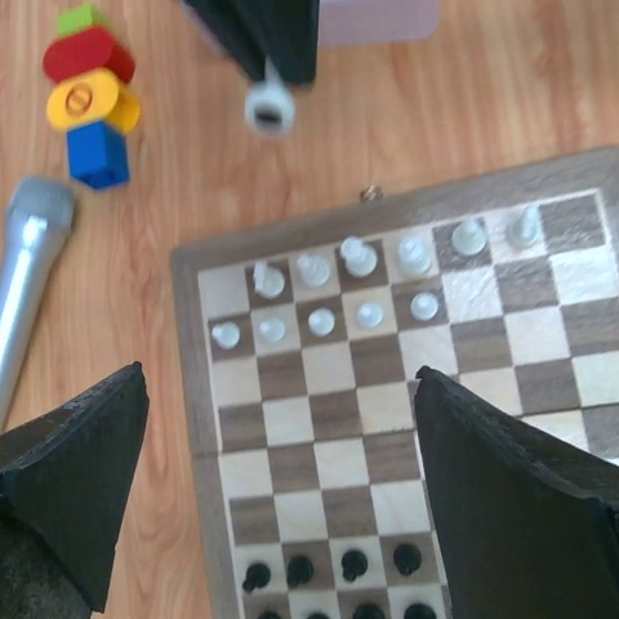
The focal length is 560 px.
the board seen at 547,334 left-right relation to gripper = right
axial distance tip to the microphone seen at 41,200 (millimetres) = 239
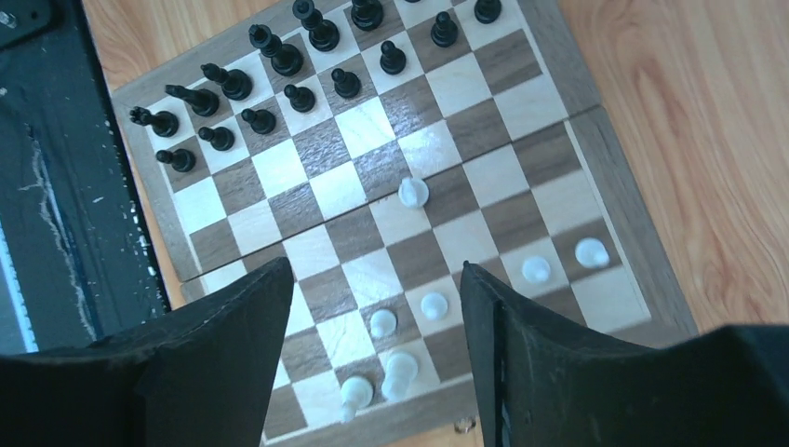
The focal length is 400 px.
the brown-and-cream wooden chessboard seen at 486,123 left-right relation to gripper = right
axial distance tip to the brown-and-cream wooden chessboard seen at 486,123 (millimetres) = 113
